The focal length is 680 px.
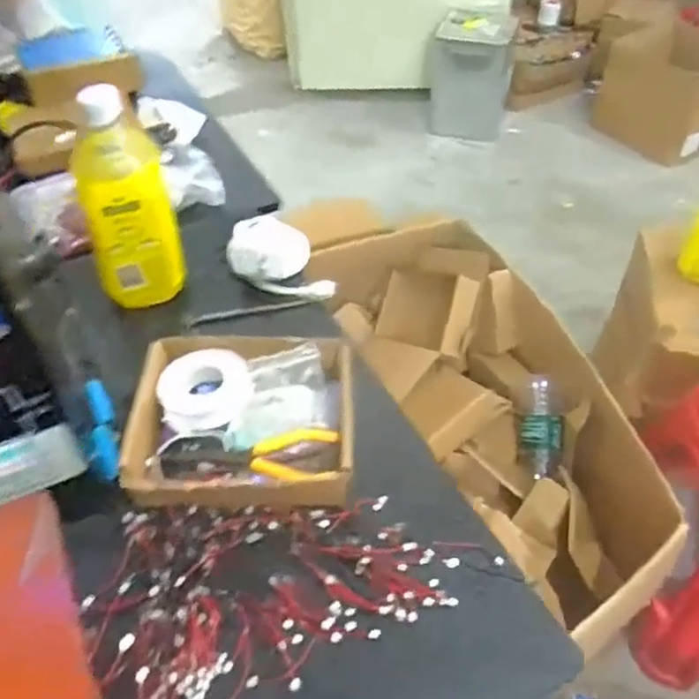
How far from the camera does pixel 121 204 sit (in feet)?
1.863

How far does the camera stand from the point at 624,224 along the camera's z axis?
178.4cm

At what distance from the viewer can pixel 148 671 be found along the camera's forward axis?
0.433 meters

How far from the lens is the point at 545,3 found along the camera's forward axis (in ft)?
7.343

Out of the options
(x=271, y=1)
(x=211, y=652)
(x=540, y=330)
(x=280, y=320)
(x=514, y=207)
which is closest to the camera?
(x=211, y=652)

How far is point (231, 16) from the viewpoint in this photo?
2293 mm

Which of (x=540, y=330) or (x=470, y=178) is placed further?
(x=470, y=178)

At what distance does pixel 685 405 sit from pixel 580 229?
3.277 feet

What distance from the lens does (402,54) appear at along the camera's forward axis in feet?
7.066

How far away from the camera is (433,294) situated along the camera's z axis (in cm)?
114.6

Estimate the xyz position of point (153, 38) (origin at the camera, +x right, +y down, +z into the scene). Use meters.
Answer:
(-0.701, -1.110, 2.414)

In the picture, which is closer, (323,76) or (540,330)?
(540,330)

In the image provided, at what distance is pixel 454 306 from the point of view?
106.2 centimetres

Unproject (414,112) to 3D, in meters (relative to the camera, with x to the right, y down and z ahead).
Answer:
(0.213, -0.779, 2.225)

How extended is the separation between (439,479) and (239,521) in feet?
0.527

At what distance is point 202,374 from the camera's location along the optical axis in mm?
566

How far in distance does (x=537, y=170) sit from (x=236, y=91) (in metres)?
1.083

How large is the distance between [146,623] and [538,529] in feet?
1.967

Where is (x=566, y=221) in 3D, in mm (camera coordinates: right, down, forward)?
(614, -364, 1918)

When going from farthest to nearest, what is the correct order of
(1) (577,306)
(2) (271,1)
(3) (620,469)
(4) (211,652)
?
(2) (271,1) → (1) (577,306) → (3) (620,469) → (4) (211,652)

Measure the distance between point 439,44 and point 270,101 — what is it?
24.10 inches

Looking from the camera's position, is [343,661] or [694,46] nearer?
[343,661]

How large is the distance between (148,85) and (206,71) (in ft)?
5.118
